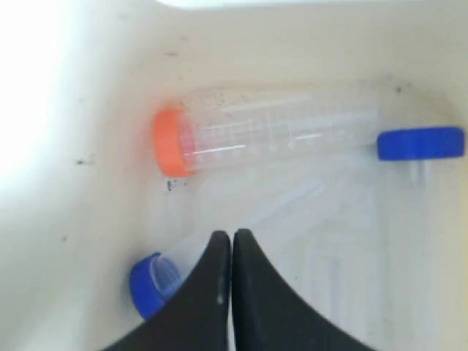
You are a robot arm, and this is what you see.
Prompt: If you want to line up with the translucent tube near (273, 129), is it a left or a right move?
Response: Right.

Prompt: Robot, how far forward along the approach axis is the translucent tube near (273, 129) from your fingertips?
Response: Around 0.073 m.

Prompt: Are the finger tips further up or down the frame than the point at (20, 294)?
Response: Up.

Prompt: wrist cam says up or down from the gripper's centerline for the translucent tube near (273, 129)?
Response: Up.

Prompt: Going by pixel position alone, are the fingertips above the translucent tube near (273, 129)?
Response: No.

